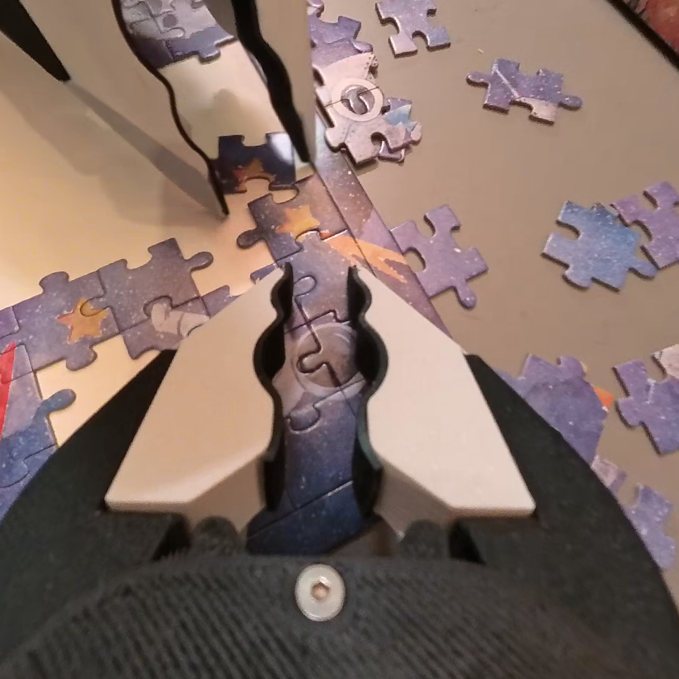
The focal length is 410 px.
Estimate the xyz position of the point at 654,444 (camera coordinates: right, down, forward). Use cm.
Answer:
(10.9, 3.5, 15.3)

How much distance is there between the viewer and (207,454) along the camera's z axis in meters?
0.072

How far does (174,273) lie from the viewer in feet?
0.507

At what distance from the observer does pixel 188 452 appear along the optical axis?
0.072 meters

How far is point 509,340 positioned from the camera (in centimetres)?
15.8

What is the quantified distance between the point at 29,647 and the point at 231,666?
0.022 meters

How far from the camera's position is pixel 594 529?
6.5 cm

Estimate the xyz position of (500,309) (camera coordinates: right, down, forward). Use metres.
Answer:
(0.061, -0.013, 0.161)

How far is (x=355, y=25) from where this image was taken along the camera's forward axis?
18.3 centimetres

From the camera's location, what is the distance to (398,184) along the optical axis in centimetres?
17.0

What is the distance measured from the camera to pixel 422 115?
176 millimetres

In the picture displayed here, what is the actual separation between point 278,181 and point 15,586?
0.149m

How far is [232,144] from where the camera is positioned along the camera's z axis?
0.167 meters

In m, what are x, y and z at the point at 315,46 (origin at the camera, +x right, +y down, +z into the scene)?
(-0.012, -0.137, 0.180)
